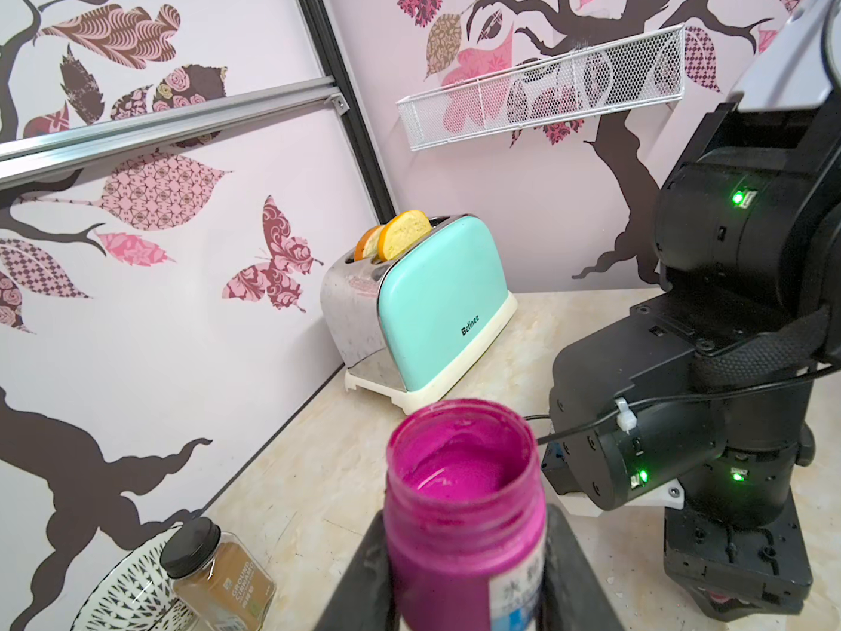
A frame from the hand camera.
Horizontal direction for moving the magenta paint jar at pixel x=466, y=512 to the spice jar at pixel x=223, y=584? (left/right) Left.
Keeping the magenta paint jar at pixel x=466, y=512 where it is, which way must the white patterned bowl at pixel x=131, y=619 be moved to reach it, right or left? Right.
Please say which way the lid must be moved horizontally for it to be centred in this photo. Right.
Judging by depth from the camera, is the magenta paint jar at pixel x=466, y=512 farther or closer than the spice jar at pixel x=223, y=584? Closer.
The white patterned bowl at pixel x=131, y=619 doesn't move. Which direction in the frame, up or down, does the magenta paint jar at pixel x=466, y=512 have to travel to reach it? Down.
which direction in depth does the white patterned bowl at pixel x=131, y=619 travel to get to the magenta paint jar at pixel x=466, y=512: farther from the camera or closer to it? Closer.
